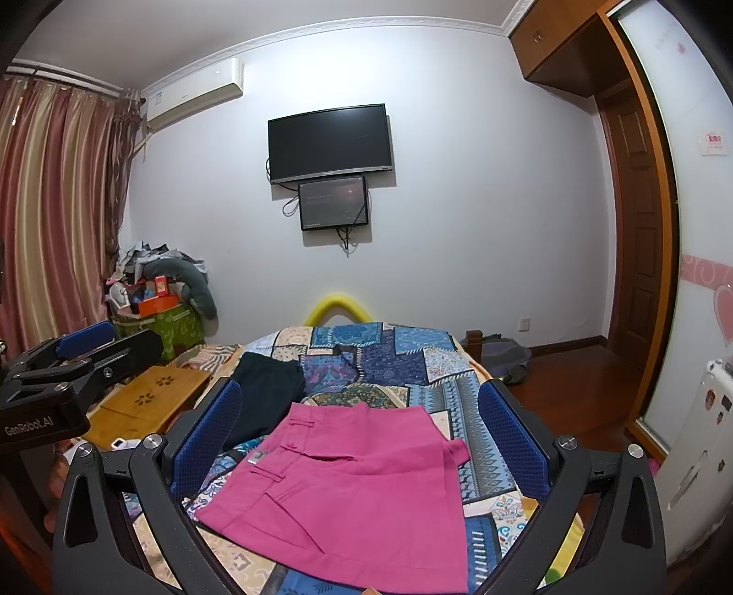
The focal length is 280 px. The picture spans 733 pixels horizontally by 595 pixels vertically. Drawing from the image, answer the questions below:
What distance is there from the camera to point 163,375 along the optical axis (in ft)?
2.940

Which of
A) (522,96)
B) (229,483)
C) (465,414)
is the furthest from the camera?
(522,96)

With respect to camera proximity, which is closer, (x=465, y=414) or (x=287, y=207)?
(x=465, y=414)

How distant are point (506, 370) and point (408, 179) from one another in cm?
126.9

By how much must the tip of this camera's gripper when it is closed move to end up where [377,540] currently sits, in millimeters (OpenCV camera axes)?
(22, 233, 108)

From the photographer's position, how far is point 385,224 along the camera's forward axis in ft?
5.404

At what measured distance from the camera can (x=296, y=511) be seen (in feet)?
0.845

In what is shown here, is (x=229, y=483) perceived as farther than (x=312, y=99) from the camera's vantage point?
No

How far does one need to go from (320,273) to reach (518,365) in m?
1.330

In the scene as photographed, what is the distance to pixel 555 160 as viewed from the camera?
4.711 feet

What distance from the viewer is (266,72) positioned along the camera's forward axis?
1421mm

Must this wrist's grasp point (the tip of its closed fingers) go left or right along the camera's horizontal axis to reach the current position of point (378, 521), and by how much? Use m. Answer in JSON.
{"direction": "right", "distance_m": 0.025}

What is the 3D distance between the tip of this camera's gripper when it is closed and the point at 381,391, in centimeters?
56.8

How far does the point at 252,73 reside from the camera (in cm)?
142.3

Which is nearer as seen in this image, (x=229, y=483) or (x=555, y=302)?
(x=229, y=483)

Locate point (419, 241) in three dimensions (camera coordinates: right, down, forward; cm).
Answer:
(37.7, -37.6, 165.8)

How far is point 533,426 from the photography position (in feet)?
0.242

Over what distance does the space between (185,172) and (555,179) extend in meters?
2.660

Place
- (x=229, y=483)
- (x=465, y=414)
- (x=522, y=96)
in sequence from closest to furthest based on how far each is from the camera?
(x=229, y=483) < (x=465, y=414) < (x=522, y=96)

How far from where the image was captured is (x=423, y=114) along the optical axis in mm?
1453

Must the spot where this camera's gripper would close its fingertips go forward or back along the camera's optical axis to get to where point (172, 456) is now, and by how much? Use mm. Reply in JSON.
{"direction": "back", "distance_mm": 69}

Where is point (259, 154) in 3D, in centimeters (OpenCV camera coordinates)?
(-64.5, -97.6, 158.7)

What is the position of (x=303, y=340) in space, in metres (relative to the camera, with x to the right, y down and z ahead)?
(-0.192, 0.132, 0.996)

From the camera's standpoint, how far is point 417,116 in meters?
1.461

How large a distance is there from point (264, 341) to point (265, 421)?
515 millimetres

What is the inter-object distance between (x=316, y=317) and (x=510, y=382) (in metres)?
1.272

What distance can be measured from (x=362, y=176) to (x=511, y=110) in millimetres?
1186
